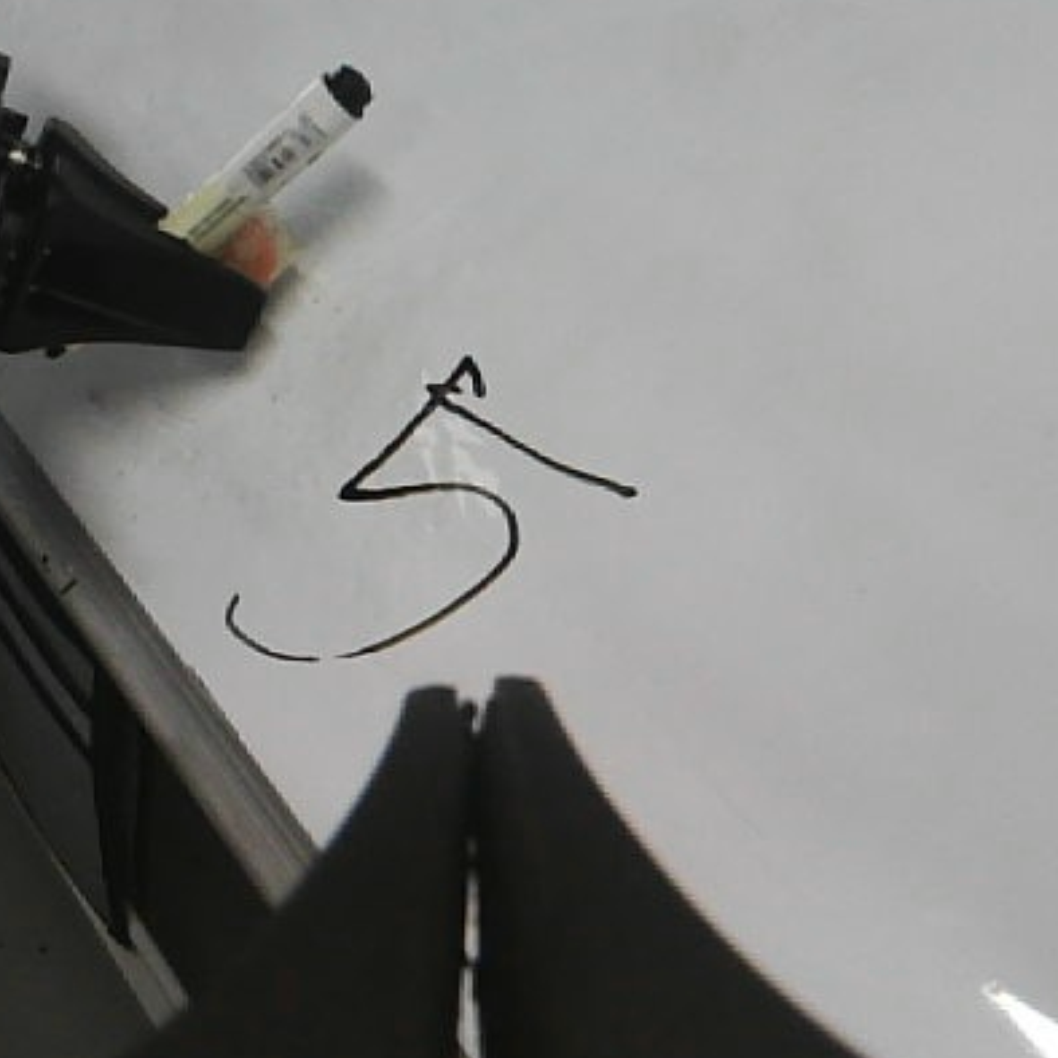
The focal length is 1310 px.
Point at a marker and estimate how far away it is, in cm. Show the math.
Location: (334, 103)
Opposite edges: (184, 238), (361, 78)
Span in the image = sqrt((361 - 184)^2 + (238 - 78)^2) = 239 px
True span ≈ 6.8 cm
Depth = focal length * true span / span in the image = 1310 * 6.8 / 239 = 37.3 cm
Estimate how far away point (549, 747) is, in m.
0.099
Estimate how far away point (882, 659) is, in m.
0.302
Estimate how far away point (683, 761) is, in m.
0.317
